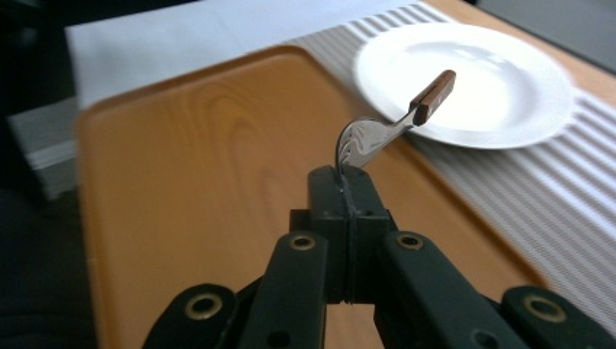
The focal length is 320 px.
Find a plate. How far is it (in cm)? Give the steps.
Location: (506, 109)
Endpoints: (354, 67), (573, 103)
Size in pixels = √((573 - 354)² + (103 - 67)²) = 222 px
True size ≈ 21.1 cm
Distance = focal length × true size / size in pixels = 320 × 21.1 / 222 = 30.4 cm
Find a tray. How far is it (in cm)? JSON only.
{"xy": [204, 146], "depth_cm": 30.2}
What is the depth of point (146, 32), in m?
0.443
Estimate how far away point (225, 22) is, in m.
0.459
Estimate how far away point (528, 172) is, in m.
0.277
